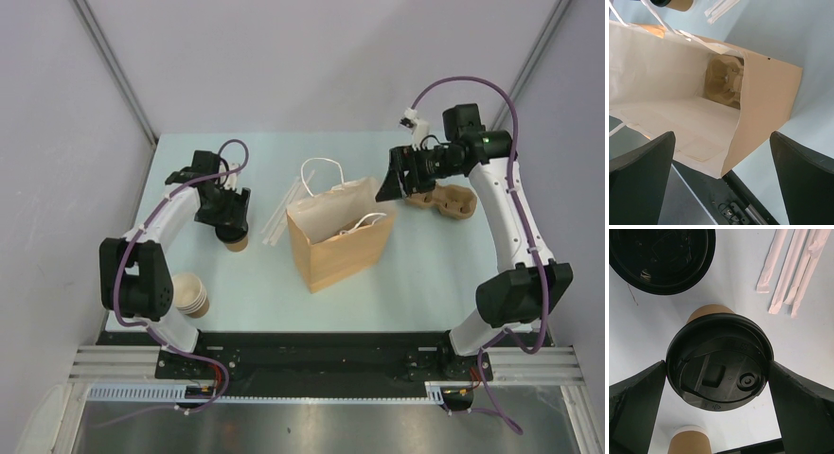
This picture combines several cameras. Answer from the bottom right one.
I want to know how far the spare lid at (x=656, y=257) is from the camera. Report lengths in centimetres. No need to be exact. About 16 cm.
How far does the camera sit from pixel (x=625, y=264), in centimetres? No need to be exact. About 15 cm.
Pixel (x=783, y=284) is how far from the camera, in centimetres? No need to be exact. About 22 cm.
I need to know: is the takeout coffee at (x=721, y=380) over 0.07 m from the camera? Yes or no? Yes.
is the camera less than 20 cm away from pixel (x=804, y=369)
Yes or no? No.
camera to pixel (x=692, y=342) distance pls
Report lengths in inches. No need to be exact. About 5 in.
